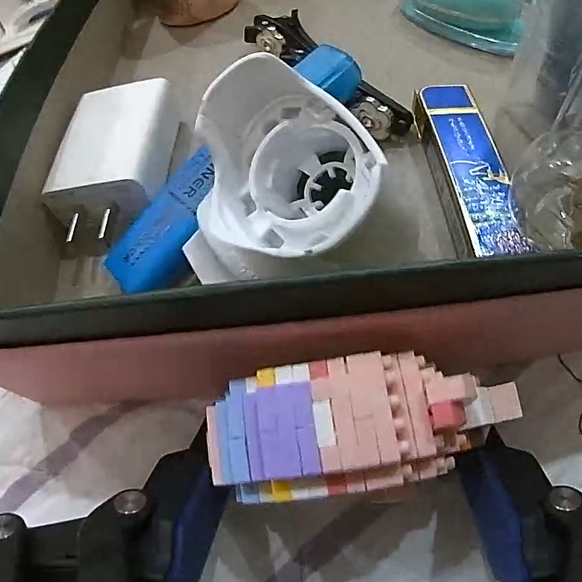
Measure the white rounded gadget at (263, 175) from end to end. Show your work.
True span ≈ 4.4 cm
Edge pixels: (203, 236), (337, 102)
Apparent span = √((337 - 203)² + (236 - 102)²) = 190 px
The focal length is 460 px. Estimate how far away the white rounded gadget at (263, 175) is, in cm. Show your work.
Depth = focal length × true span / apparent span = 460 × 4.4 / 190 = 10.7 cm
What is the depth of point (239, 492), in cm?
7.8
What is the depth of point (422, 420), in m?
0.076
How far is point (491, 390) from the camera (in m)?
0.088
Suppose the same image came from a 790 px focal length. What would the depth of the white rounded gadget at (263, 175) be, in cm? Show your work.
Depth = focal length × true span / apparent span = 790 × 4.4 / 190 = 18.3 cm
